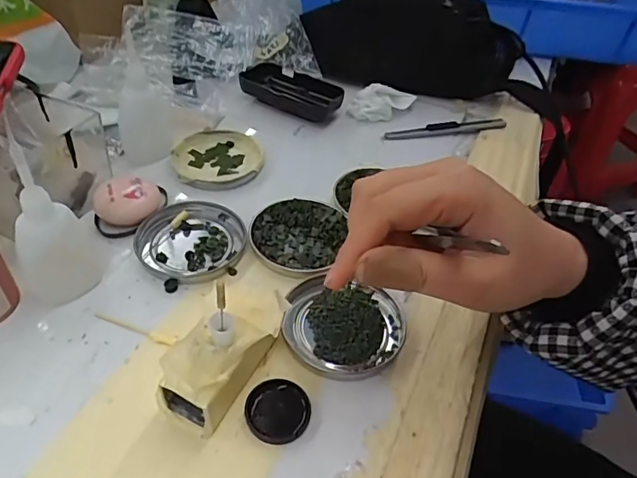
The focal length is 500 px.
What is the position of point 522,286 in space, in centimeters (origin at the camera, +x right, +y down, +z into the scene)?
(9.9, 2.3, 24.5)

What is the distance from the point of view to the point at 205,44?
0.552m

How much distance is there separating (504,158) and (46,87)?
18.30 inches

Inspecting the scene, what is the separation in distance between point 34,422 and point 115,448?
50 millimetres

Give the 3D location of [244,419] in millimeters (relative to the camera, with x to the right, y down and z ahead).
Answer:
(-42, 100, 276)

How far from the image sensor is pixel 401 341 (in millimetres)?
327

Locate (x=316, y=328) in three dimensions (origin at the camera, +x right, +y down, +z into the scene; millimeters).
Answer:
(-1, 58, 323)

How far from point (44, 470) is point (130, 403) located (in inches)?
2.01

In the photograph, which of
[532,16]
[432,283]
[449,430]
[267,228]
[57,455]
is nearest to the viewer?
[432,283]

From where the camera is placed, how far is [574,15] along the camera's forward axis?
2.034 ft

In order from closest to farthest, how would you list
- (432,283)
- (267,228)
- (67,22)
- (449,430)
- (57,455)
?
1. (432,283)
2. (57,455)
3. (449,430)
4. (267,228)
5. (67,22)

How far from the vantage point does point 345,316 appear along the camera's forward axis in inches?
12.88

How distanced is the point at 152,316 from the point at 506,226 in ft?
0.725

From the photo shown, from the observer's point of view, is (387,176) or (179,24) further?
(179,24)

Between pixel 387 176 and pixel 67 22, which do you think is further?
pixel 67 22

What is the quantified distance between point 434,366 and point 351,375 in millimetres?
53

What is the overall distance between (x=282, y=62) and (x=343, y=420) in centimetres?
43.9

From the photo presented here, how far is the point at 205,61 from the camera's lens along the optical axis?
0.538 m

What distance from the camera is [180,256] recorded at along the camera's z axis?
1.181 feet

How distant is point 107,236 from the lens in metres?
0.370

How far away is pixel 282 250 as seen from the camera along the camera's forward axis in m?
0.373

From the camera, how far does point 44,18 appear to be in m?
0.474
